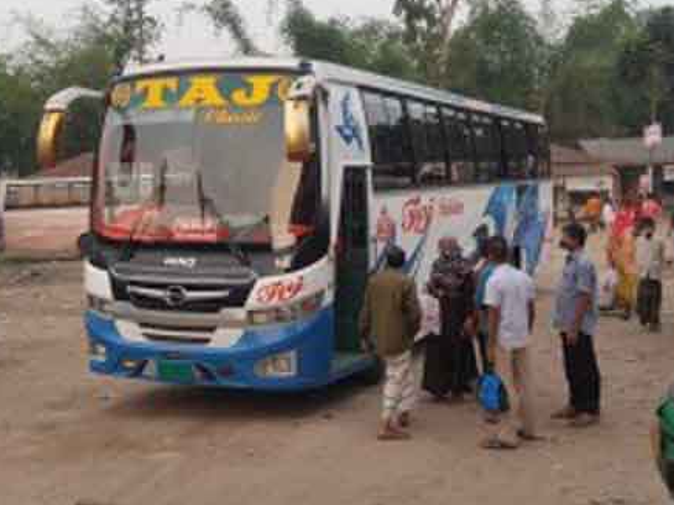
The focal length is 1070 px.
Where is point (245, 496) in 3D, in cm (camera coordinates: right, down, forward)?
(-63, 168, 732)

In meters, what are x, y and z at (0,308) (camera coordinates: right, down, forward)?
(-6.35, 1.06, 20.39)

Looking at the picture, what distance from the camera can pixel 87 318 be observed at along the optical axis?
10101 mm

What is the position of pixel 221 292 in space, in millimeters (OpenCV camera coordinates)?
(-1005, 352, 9356)

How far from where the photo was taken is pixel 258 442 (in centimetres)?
890

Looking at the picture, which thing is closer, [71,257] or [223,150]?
[223,150]

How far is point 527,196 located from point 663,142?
1396 inches

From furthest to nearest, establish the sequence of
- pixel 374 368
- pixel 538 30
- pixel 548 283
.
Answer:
pixel 538 30
pixel 548 283
pixel 374 368

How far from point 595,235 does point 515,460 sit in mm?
27293

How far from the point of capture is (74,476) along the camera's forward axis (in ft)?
26.1

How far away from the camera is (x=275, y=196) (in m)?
9.53

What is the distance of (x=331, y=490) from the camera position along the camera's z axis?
739 centimetres

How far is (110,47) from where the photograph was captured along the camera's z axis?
4823cm

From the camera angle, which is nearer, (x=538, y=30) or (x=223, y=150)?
(x=223, y=150)

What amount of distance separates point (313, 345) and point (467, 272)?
166cm

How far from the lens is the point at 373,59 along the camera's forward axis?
48.7 meters

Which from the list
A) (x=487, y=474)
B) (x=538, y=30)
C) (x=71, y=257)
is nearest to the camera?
(x=487, y=474)

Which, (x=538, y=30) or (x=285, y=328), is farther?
(x=538, y=30)

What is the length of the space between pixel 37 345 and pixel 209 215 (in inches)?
263

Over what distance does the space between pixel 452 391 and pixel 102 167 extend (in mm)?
3955

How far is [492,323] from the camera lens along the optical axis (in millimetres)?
8336

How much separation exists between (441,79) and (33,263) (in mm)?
19874

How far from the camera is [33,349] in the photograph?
14.8m
